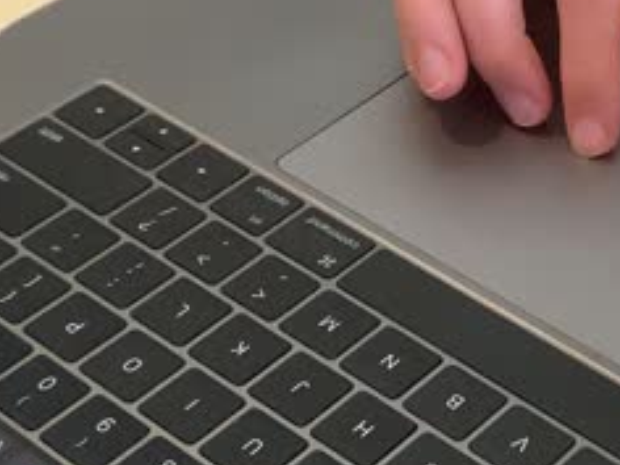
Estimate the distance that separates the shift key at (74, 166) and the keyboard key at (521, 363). 140 mm.
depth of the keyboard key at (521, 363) 667 mm.
